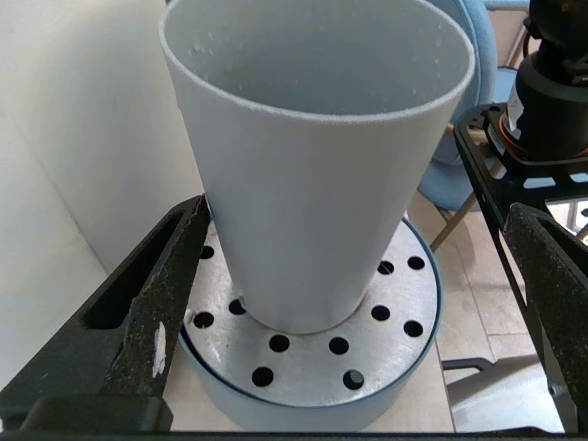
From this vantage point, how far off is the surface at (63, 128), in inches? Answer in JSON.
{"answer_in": 4.2}

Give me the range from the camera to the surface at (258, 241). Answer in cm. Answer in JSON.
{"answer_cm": 11.8}

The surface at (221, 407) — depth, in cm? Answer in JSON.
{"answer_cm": 18.4}

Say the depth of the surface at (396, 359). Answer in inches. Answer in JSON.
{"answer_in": 6.1}

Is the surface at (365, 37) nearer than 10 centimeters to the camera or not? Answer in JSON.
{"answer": false}

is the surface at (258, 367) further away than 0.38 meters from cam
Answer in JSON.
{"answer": false}

